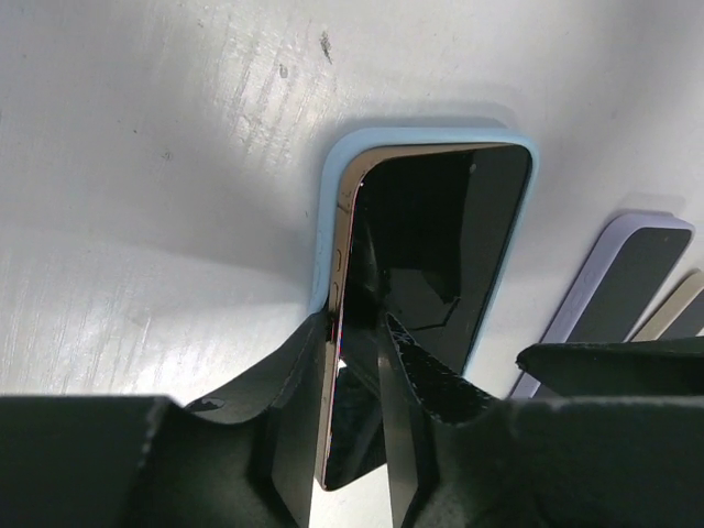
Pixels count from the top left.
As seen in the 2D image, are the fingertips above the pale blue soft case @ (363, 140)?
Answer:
No.
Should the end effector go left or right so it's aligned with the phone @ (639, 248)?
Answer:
Hmm, right.
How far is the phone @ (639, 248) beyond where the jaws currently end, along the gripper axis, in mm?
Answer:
Roughly 75 millimeters.
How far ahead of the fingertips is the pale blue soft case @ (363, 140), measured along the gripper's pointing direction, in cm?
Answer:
It's 3.5 centimeters.
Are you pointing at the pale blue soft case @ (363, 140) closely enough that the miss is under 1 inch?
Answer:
No.
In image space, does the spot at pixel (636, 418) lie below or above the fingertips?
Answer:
The spot at pixel (636, 418) appears below the fingertips in the frame.
